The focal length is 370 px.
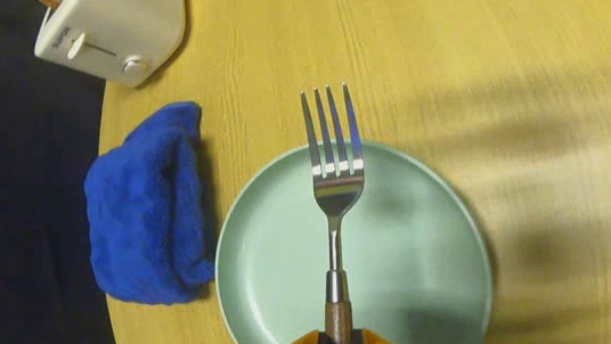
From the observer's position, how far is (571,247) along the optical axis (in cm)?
17.3

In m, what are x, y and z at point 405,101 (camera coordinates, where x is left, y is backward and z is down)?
(-0.070, -0.254, -0.058)

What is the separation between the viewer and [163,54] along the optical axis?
411 mm

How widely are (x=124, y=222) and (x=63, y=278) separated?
15.81 inches

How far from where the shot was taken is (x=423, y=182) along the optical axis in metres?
0.21

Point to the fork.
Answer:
(334,164)

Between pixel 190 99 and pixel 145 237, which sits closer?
pixel 145 237

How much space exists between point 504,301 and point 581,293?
4.9 cm

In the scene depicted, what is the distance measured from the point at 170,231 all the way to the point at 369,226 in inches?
6.45

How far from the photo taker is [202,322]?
1.039 feet

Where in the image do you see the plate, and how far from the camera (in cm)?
(402,256), 22.4 cm

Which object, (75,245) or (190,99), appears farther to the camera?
(75,245)

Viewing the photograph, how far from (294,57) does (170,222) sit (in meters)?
0.20

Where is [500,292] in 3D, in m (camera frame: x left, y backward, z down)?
(-0.116, -0.191, 0.082)

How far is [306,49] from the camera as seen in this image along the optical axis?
0.32m

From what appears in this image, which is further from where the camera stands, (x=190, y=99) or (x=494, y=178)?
(x=190, y=99)

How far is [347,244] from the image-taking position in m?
0.25

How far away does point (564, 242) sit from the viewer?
0.18m

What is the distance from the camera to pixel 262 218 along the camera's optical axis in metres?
0.28
